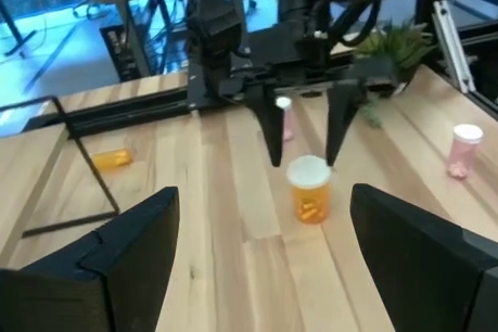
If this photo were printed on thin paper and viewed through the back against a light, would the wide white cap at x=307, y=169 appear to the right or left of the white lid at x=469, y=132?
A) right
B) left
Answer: A
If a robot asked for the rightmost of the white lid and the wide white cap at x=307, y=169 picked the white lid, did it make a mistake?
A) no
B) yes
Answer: A
